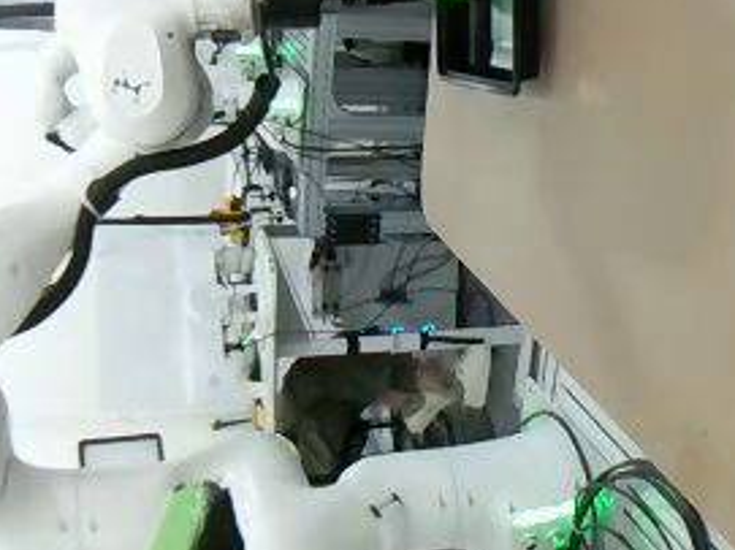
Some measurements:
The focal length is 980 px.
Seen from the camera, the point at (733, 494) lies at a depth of 0.5 m.
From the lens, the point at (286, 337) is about 2.8 m away.
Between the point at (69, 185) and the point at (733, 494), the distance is 0.6 m.
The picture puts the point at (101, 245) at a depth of 2.7 m.
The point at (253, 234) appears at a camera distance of 2.8 m.
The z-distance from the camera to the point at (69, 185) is 0.8 m.
